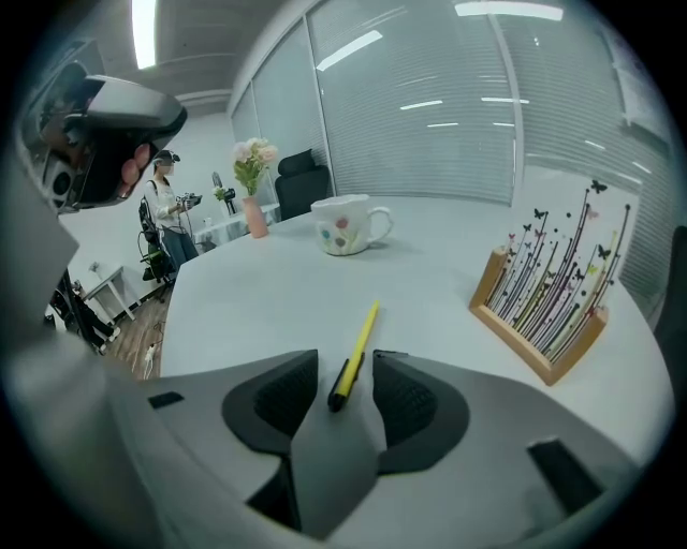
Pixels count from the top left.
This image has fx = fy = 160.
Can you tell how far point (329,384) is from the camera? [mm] 104 millimeters
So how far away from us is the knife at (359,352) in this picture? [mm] 110 millimeters
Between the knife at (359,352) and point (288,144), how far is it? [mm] 1783 millimeters
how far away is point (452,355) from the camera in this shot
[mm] 104 millimeters
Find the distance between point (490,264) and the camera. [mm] 111 millimeters
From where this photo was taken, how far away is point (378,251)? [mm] 270 millimeters
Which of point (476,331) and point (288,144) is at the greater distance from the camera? Point (288,144)
